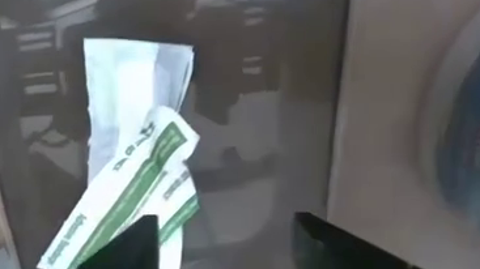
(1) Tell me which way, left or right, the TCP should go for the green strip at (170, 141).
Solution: left
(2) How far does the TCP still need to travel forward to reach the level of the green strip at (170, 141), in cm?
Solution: 2.2
